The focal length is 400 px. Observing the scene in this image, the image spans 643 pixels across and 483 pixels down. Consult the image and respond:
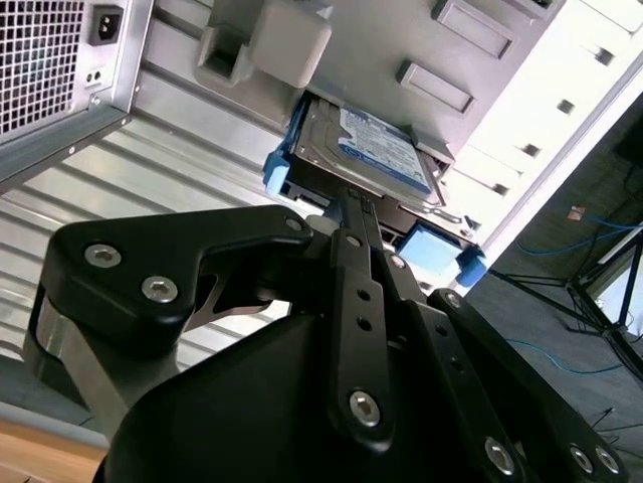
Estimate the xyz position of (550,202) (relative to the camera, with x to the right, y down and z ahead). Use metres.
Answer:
(0.705, -0.112, 1.212)

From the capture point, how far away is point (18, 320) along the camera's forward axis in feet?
1.509

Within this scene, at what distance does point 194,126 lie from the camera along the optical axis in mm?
331

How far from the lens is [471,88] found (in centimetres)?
29.5

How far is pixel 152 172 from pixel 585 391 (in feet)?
6.266

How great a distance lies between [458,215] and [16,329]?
51.8 cm

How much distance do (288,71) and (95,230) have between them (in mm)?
118

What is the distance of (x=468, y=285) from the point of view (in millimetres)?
196

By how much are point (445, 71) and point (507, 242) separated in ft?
0.559

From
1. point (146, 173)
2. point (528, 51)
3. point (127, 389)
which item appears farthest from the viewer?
point (146, 173)

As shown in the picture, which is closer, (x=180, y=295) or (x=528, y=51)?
(x=180, y=295)

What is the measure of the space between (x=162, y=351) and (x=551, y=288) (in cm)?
151.2

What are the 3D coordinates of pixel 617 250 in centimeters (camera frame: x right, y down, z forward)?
(75.8, 2.8, 100.4)

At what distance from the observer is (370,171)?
20.1cm

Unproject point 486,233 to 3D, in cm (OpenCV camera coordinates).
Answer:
(15.5, -0.5, 37.0)

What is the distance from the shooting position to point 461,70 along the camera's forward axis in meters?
0.289

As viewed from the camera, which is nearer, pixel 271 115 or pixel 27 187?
pixel 271 115

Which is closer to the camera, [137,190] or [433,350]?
[433,350]

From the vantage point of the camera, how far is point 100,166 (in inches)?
13.97

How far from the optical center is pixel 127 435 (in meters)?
0.054

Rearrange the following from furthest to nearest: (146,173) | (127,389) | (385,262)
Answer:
(146,173), (385,262), (127,389)

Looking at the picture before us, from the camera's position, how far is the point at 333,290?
0.094m

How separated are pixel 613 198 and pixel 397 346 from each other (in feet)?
4.556
